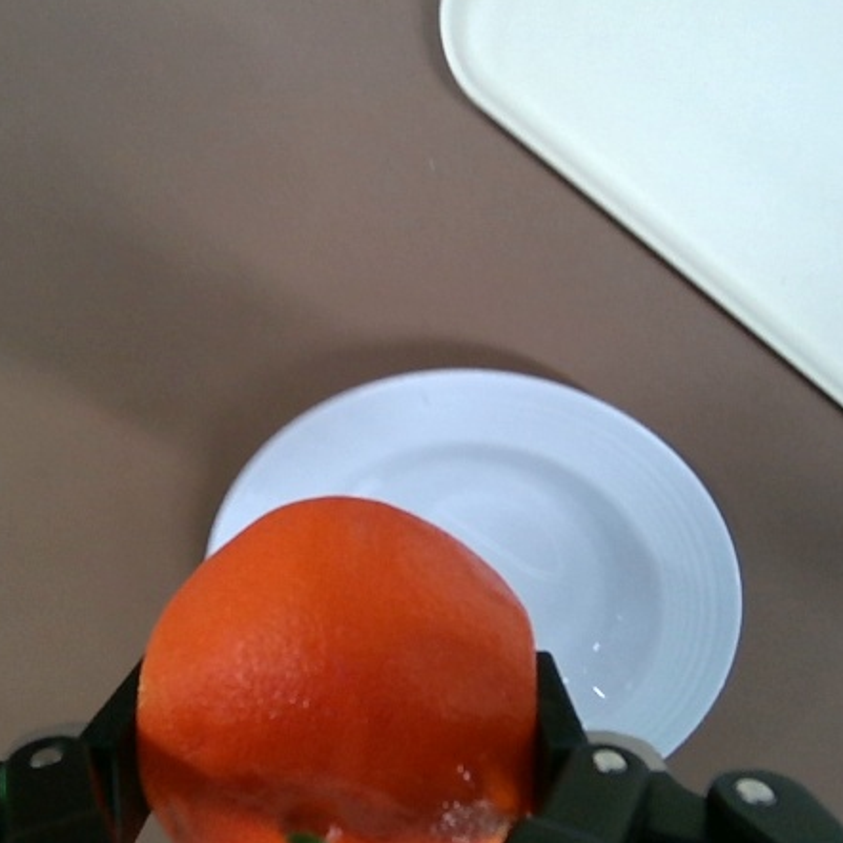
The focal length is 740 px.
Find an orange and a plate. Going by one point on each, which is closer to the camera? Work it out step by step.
Orange: pixel (338, 699), depth ≈ 11.7 cm
Plate: pixel (601, 527), depth ≈ 29.8 cm
Comparison: 11.7 < 29.8
Answer: orange
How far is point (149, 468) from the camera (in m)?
0.33
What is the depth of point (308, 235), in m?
0.28
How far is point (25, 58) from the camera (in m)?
0.27
